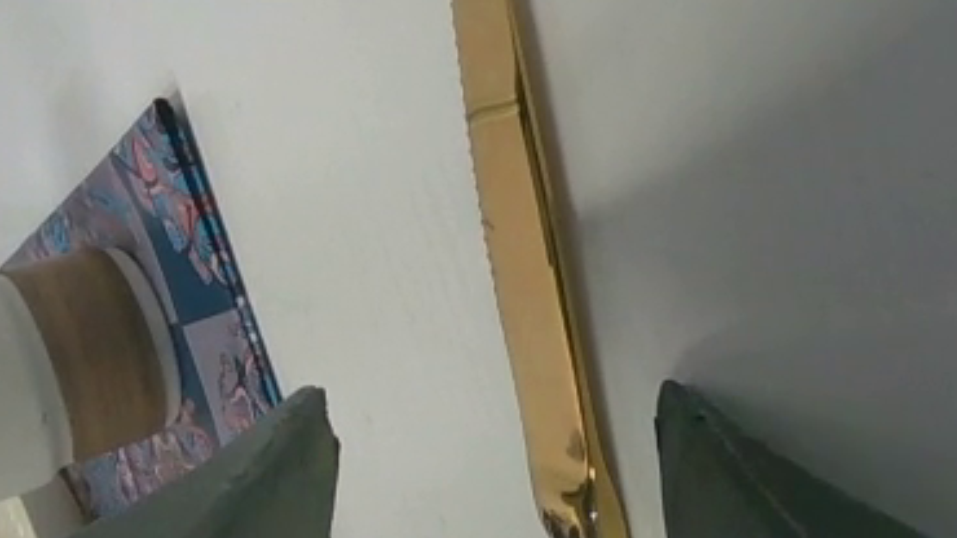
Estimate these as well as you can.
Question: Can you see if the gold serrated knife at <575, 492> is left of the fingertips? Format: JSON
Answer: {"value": false}

